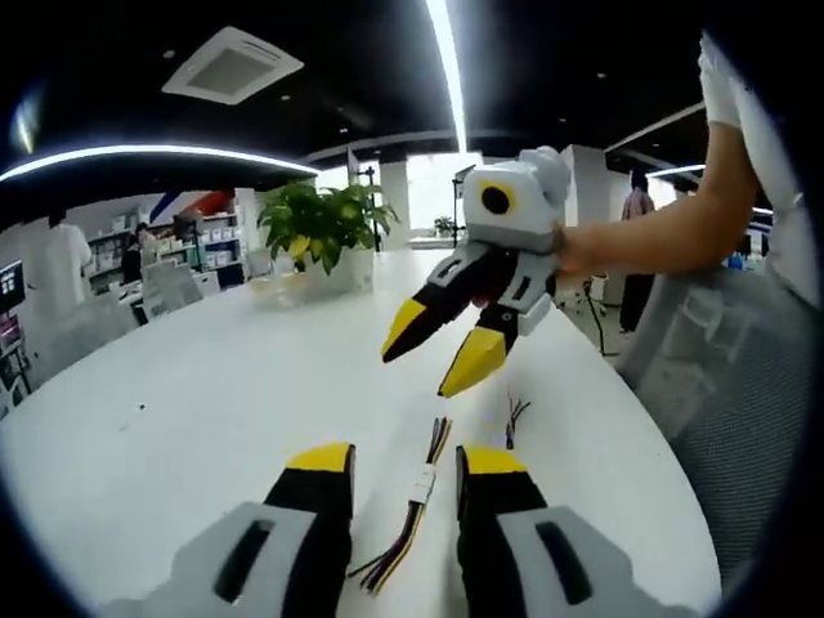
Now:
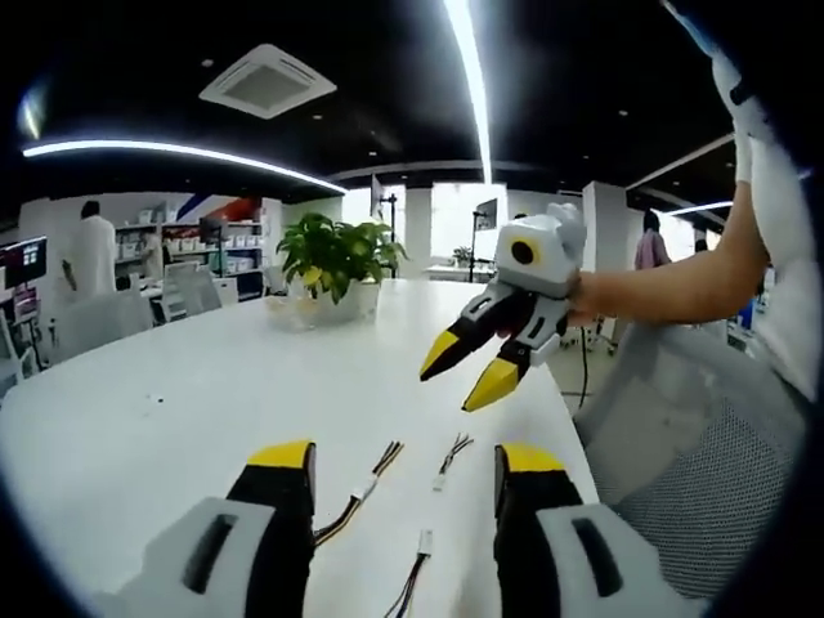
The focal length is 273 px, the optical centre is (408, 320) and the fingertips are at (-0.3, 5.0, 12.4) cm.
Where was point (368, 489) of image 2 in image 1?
[428, 486]
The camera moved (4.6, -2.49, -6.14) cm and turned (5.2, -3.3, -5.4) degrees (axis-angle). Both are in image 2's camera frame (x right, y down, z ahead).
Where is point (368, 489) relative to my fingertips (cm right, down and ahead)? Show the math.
In image 1: (428, 486)
Lens distortion: too large to triangulate
Depth ≈ 21.1 cm
Right of the camera ≈ -3.5 cm
Down from the camera ≈ 15.3 cm
From the fingertips = (right, down, depth) - fingertips = (-3.5, 15.3, 21.1) - (-0.3, 5.0, 12.4) = (-3.2, 10.3, 8.7) cm
Between the fingers? no
